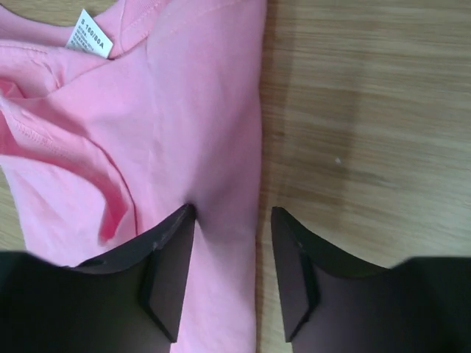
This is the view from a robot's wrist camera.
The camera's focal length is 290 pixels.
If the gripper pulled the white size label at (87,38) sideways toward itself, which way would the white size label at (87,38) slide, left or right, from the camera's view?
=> right
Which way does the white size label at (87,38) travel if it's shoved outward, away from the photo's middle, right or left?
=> left
